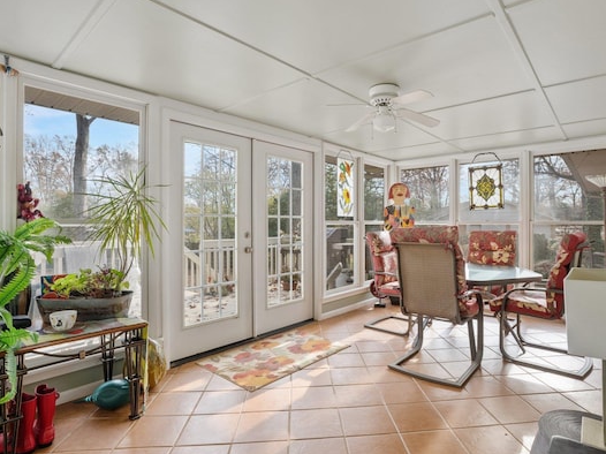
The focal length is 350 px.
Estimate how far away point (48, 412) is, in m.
1.948
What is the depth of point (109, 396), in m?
2.332
